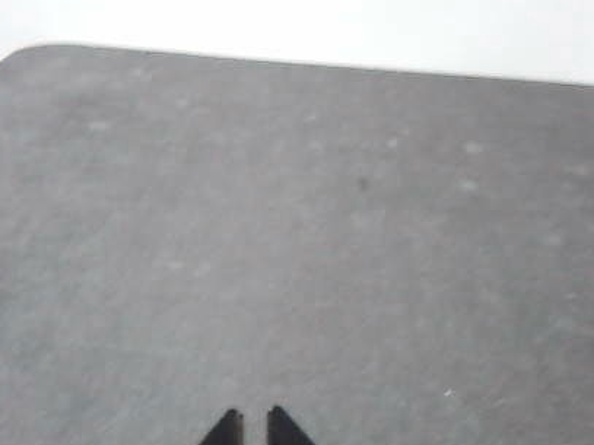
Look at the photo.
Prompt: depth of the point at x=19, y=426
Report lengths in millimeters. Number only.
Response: 257

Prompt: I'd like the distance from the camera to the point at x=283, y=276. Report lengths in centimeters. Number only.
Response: 36.7

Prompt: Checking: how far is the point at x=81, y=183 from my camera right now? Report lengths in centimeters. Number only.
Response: 44.0

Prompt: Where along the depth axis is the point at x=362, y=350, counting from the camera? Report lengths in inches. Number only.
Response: 12.5

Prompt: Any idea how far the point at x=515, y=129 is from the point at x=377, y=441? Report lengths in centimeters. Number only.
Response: 40.0

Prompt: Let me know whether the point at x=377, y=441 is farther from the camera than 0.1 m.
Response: yep

